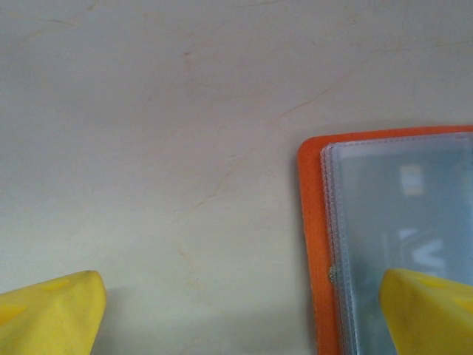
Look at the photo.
Is the open card holder at (310,222) within a radius of 2 cm around the gripper fingertips? Reply YES or NO.

NO

